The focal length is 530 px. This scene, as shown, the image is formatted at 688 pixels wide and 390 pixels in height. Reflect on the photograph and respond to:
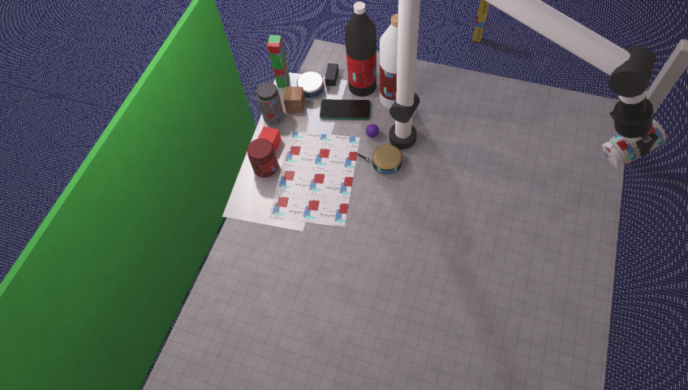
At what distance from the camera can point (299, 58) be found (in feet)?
9.063

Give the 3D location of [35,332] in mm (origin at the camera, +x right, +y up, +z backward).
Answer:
(-796, -354, -1365)

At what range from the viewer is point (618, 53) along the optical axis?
906mm

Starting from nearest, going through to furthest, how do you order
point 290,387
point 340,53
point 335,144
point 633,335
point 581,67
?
point 290,387 → point 335,144 → point 340,53 → point 633,335 → point 581,67

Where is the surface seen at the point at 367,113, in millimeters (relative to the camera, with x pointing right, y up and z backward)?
(72, 246, -1596)

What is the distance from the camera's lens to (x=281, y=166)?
5.006ft

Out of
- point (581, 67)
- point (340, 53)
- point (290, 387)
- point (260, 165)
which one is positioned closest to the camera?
point (290, 387)

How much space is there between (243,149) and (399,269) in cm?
120.7

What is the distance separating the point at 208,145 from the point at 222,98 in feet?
0.617

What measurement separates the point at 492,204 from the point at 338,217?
1.361ft

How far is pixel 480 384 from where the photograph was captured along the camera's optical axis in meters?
1.199

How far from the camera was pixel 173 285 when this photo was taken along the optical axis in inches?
79.52

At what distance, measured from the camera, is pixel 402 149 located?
1.528 metres

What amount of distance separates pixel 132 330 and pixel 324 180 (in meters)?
0.899

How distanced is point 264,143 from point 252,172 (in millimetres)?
113

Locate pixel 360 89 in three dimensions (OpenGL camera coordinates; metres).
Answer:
(0.051, 0.320, -1.615)

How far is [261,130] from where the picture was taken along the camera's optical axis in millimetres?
1536

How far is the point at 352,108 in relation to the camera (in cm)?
160.9

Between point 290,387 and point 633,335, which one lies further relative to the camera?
point 633,335

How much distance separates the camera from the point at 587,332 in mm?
1244

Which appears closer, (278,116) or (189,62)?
(278,116)

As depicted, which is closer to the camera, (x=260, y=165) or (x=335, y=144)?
(x=260, y=165)

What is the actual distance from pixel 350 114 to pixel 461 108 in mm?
333
